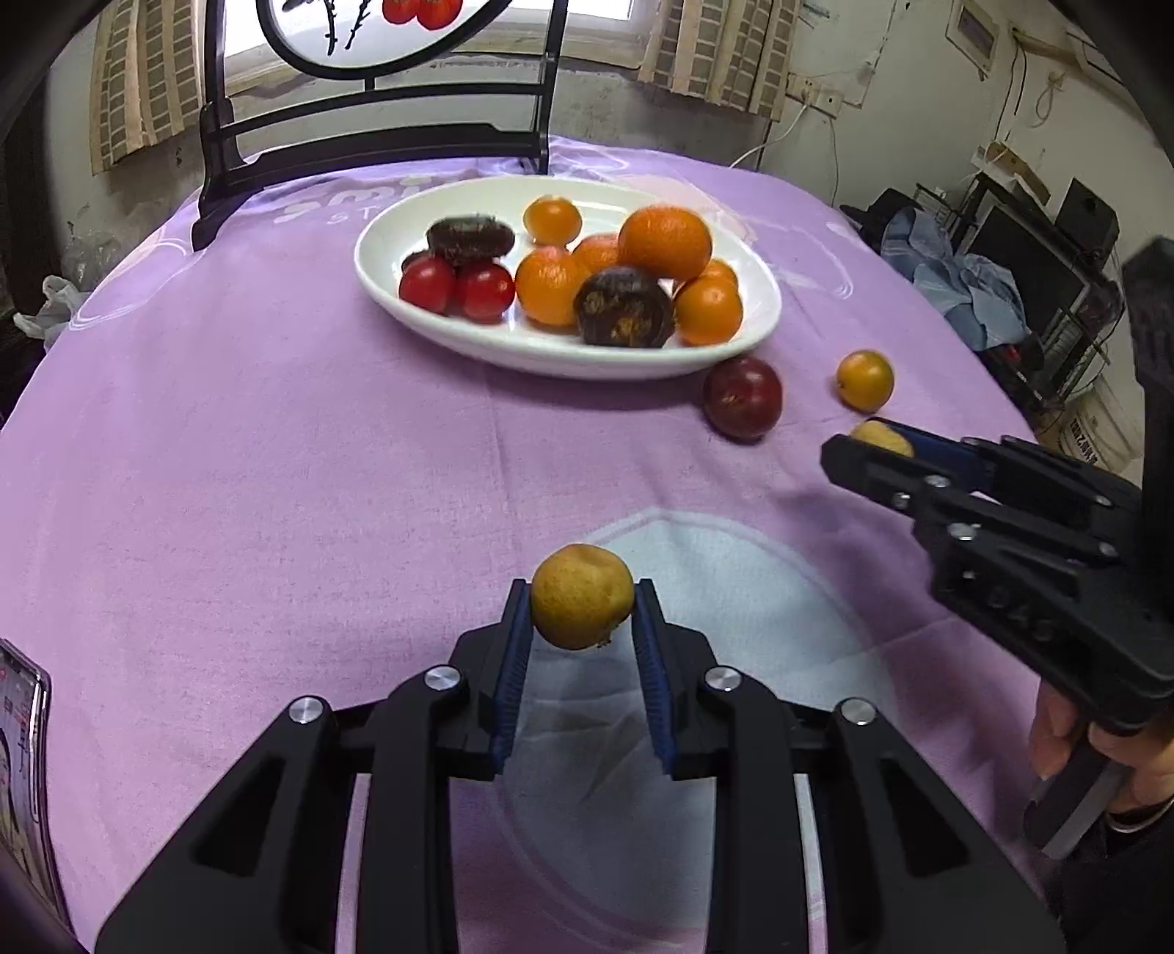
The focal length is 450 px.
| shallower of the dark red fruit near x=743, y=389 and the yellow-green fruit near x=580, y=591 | yellow-green fruit |
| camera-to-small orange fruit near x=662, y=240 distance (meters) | 0.18 |
